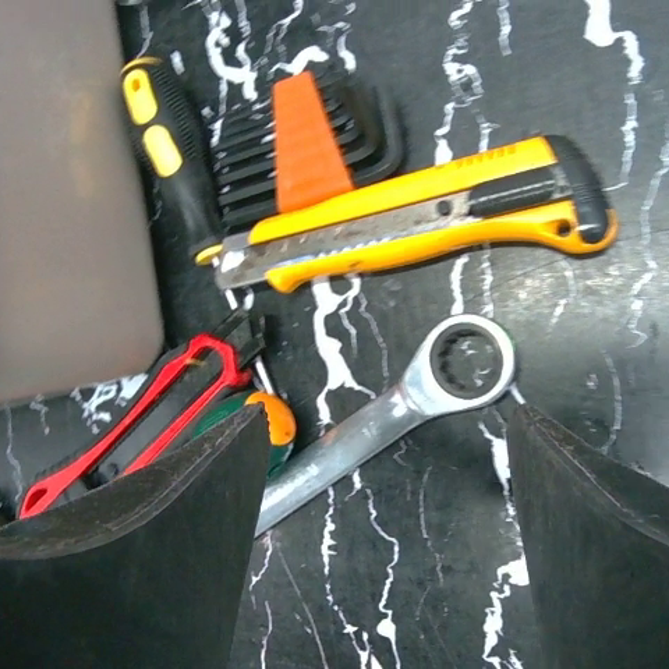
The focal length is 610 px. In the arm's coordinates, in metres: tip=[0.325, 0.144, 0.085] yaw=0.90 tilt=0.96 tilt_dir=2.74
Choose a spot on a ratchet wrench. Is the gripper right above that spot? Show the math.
Ratchet wrench: at (400, 404)
Going straight down, the gripper lands at: (449, 402)
Gap right in the image ≈ -0.018 m
Gap up in the image ≈ -0.001 m
Image right, in the arm's axes = (cos(yaw), sin(yaw)) = (cos(0.90), sin(0.90)) = (0.622, 0.783)
Image up, in the arm's axes = (-sin(yaw), cos(yaw)) = (-0.783, 0.622)
Move = gap right × image right + gap up × image up = -0.018 × (0.622, 0.783) + (-0.001) × (-0.783, 0.622) = (-0.010, -0.015) m
Target = tip + move = (0.325, 0.144) + (-0.010, -0.015) = (0.315, 0.129) m
Length of the move = √((-0.010)² + (-0.015)²) = 0.018 m
Lined up (within 0.02 m)? 0.018 < 0.02, so yes
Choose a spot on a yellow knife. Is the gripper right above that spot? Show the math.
Yellow knife: at (416, 216)
Going straight down, the gripper lands at: (449, 402)
Gap right in the image ≈ -0.010 m
Gap up in the image ≈ 0.064 m
Image right, in the arm's axes = (cos(yaw), sin(yaw)) = (cos(0.90), sin(0.90)) = (0.622, 0.783)
Image up, in the arm's axes = (-sin(yaw), cos(yaw)) = (-0.783, 0.622)
Move = gap right × image right + gap up × image up = -0.010 × (0.622, 0.783) + 0.064 × (-0.783, 0.622) = (-0.056, 0.032) m
Target = tip + move = (0.325, 0.144) + (-0.056, 0.032) = (0.269, 0.176) m
Length of the move = √((-0.056)² + 0.032²) = 0.064 m
Lined up (within 0.02 m)? 0.064 ≥ 0.02, so no
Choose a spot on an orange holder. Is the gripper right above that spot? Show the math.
Orange holder: at (304, 138)
Going straight down, the gripper lands at: (449, 402)
Gap right in the image ≈ -0.054 m
Gap up in the image ≈ 0.097 m
Image right, in the arm's axes = (cos(yaw), sin(yaw)) = (cos(0.90), sin(0.90)) = (0.622, 0.783)
Image up, in the arm's axes = (-sin(yaw), cos(yaw)) = (-0.783, 0.622)
Move = gap right × image right + gap up × image up = -0.054 × (0.622, 0.783) + 0.097 × (-0.783, 0.622) = (-0.110, 0.018) m
Target = tip + move = (0.325, 0.144) + (-0.110, 0.018) = (0.215, 0.162) m
Length of the move = √((-0.110)² + 0.018²) = 0.111 m
Lined up (within 0.02 m)? 0.111 ≥ 0.02, so no
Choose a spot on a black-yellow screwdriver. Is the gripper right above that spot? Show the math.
Black-yellow screwdriver: at (158, 138)
Going straight down, the gripper lands at: (449, 402)
Gap right in the image ≈ -0.110 m
Gap up in the image ≈ 0.100 m
Image right, in the arm's axes = (cos(yaw), sin(yaw)) = (cos(0.90), sin(0.90)) = (0.622, 0.783)
Image up, in the arm's axes = (-sin(yaw), cos(yaw)) = (-0.783, 0.622)
Move = gap right × image right + gap up × image up = -0.110 × (0.622, 0.783) + 0.100 × (-0.783, 0.622) = (-0.147, -0.024) m
Target = tip + move = (0.325, 0.144) + (-0.147, -0.024) = (0.178, 0.120) m
Length of the move = √((-0.147)² + (-0.024)²) = 0.149 m
Lined up (within 0.02 m)? 0.149 ≥ 0.02, so no
